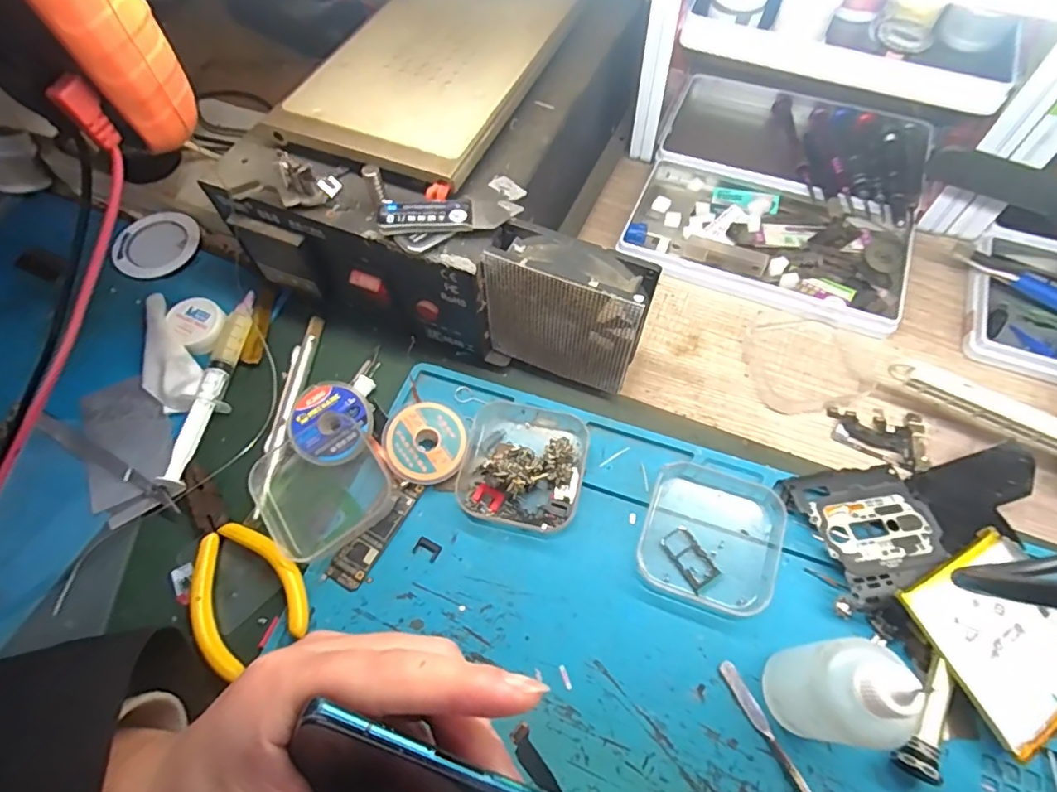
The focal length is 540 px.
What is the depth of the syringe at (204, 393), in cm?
31.6
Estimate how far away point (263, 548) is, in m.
0.265
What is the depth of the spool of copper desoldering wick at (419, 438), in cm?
29.1
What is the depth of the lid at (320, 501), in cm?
28.4
